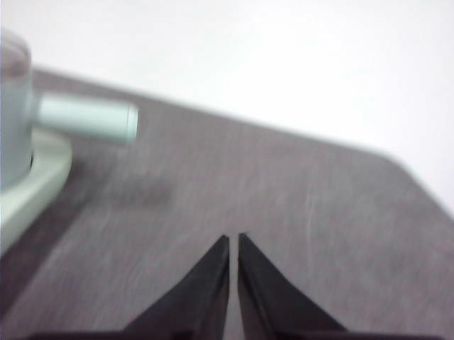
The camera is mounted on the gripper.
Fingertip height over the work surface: 14.8 cm
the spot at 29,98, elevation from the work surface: 12.4 cm
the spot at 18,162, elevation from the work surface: 7.4 cm
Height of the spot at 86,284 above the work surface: 0.0 cm
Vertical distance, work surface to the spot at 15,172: 6.7 cm
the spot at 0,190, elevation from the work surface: 5.9 cm
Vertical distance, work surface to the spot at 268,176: 0.0 cm
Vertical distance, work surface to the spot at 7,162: 8.0 cm
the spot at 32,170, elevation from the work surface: 5.7 cm
